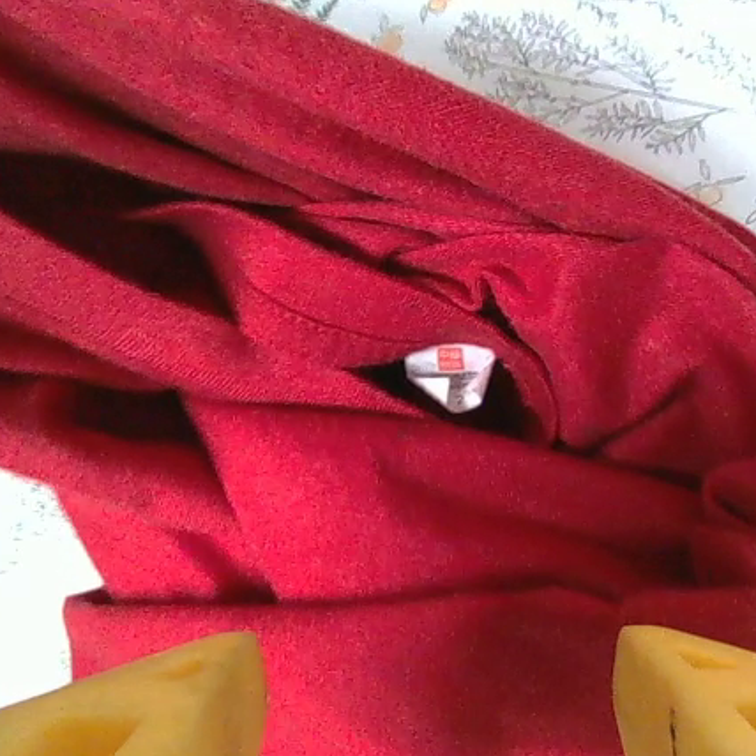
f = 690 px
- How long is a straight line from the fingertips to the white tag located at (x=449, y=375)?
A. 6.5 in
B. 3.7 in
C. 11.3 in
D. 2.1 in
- B
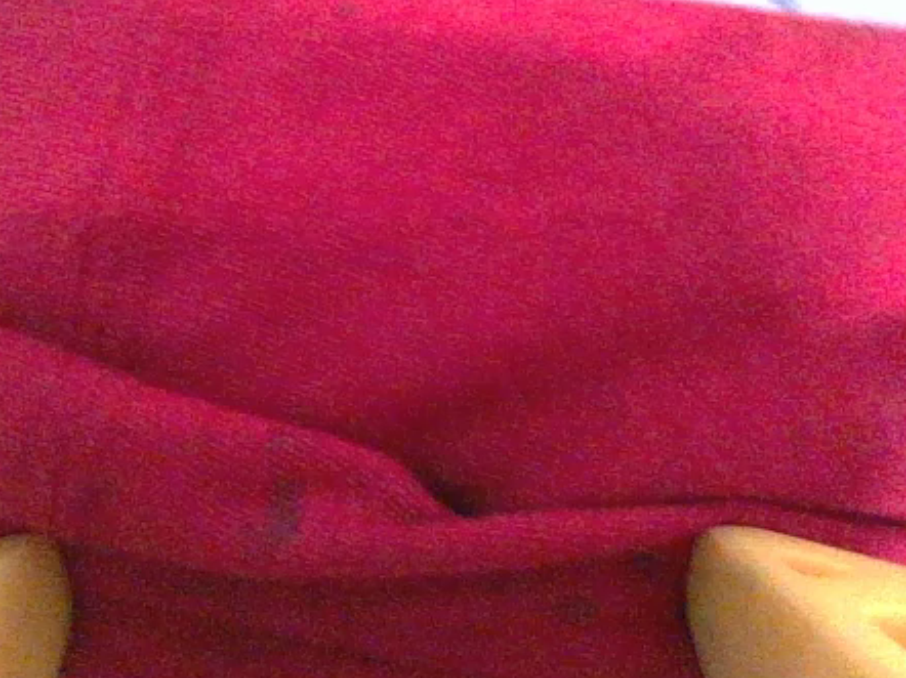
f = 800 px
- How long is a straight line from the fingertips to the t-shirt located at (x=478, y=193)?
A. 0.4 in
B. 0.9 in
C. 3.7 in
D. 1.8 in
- D
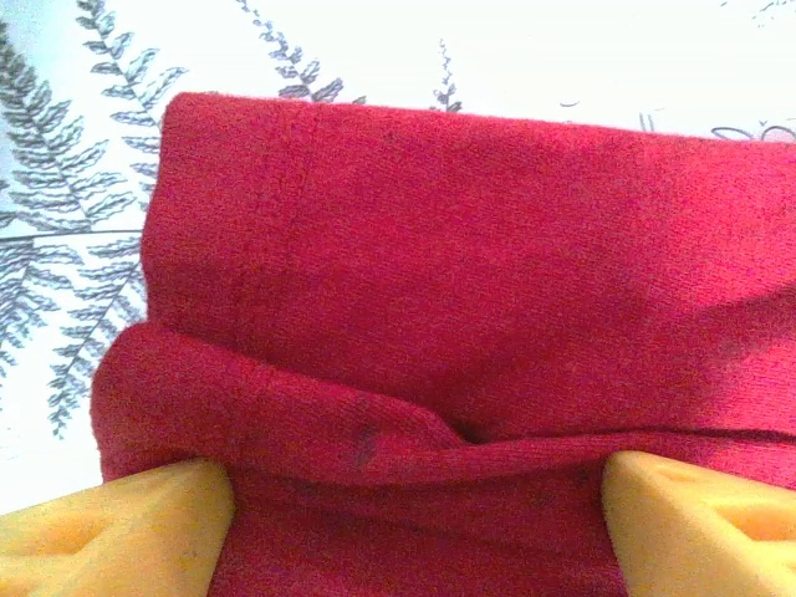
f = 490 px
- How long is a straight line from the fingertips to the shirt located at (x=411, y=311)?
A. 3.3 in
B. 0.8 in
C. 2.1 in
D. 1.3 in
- D
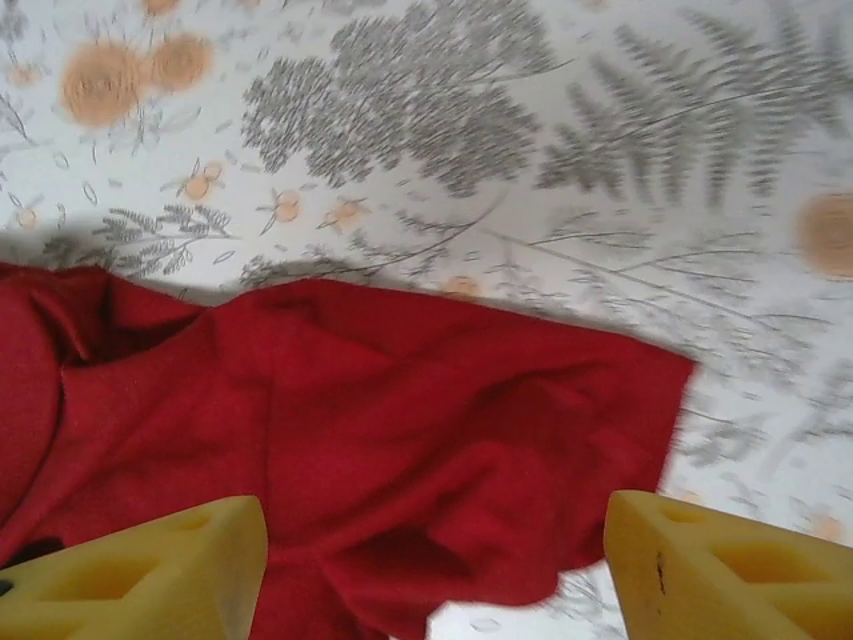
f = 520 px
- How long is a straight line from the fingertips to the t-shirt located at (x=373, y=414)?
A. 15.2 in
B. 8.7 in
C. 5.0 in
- C
